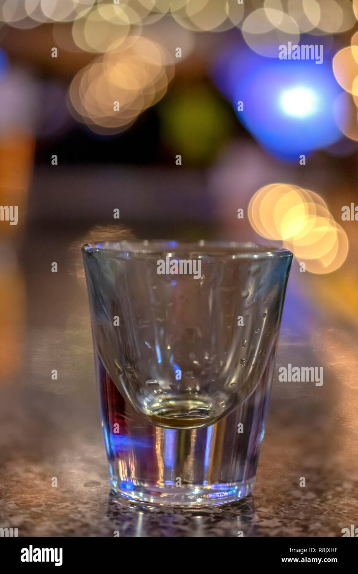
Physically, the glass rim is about 6 cm in length.
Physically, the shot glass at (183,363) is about 6 cm in length.
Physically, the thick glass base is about 3 cm in length.
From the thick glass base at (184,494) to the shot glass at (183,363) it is 3 cm.
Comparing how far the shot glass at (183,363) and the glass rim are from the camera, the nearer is the shot glass.
